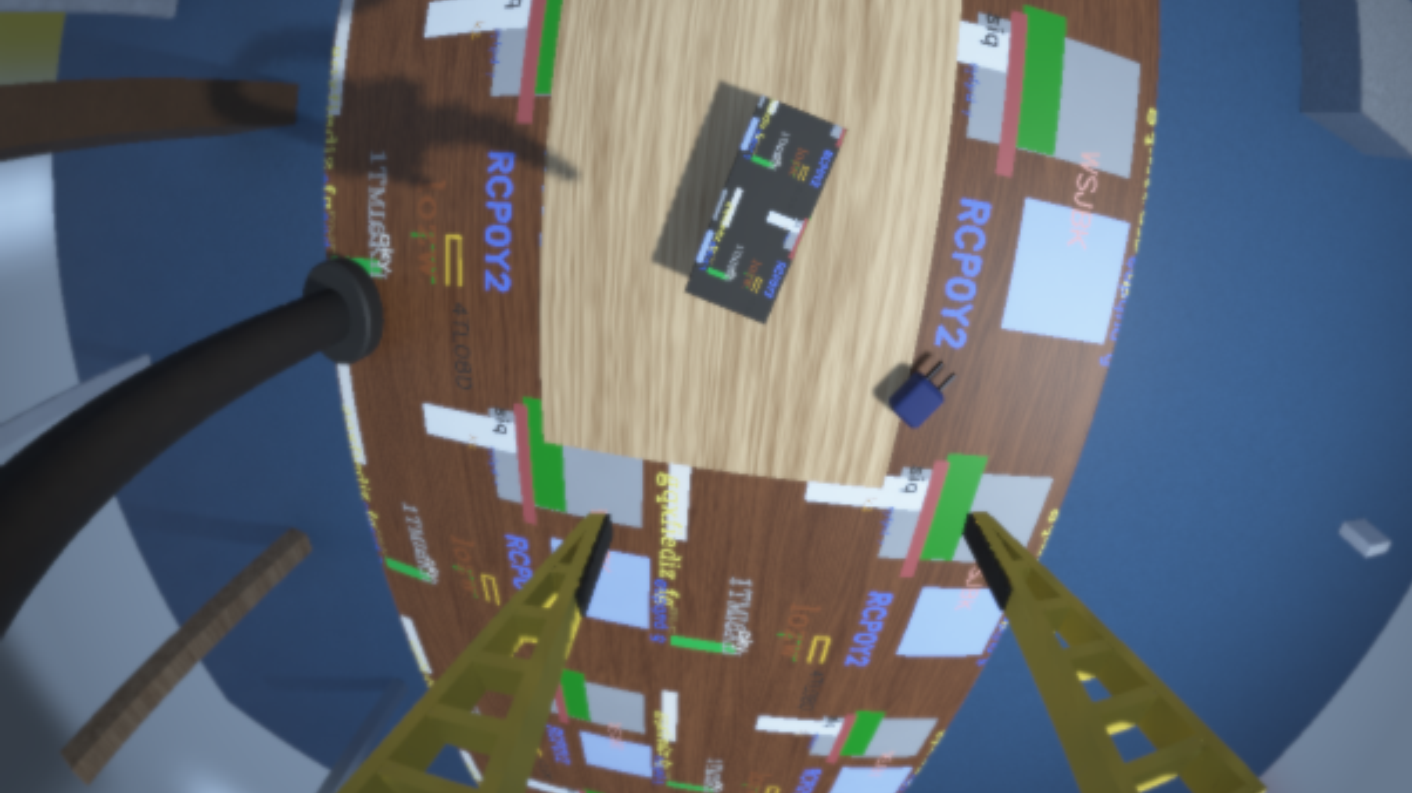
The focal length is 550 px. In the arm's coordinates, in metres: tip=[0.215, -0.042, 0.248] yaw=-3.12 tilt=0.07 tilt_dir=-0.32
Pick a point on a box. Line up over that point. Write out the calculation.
Box: pixel (765, 209)
Spot straight below the gripper: (792, 307)
Error right in the picture ≈ -0.017 m
Error up in the picture ≈ 0.064 m
Picture right, in the arm's axes = (cos(yaw), sin(yaw)) = (cos(-3.12), sin(-3.12)) = (-1.000, -0.022)
Picture up, in the arm's axes = (-sin(yaw), cos(yaw)) = (0.022, -1.000)
Move = error right × picture right + error up × picture up = -0.017 × (-1.000, -0.022) + 0.064 × (0.022, -1.000) = (0.018, -0.064) m
New position = tip + move = (0.215, -0.042) + (0.018, -0.064) = (0.233, -0.106) m
Distance to move = √(0.018² + (-0.064)²) = 0.066 m
Already lined up (within 0.02 m)? 0.066 ≥ 0.02, so no
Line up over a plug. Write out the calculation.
Plug: pixel (918, 397)
Spot straight below the gripper: (792, 307)
Error right in the picture ≈ 0.085 m
Error up in the picture ≈ -0.054 m
Picture right, in the arm's axes = (cos(yaw), sin(yaw)) = (cos(-3.12), sin(-3.12)) = (-1.000, -0.022)
Picture up, in the arm's axes = (-sin(yaw), cos(yaw)) = (0.022, -1.000)
Move = error right × picture right + error up × picture up = 0.085 × (-1.000, -0.022) + (-0.054) × (0.022, -1.000) = (-0.086, 0.052) m
New position = tip + move = (0.215, -0.042) + (-0.086, 0.052) = (0.129, 0.010) m
Distance to move = √((-0.086)² + 0.052²) = 0.100 m
Already lined up (within 0.02 m)? 0.100 ≥ 0.02, so no
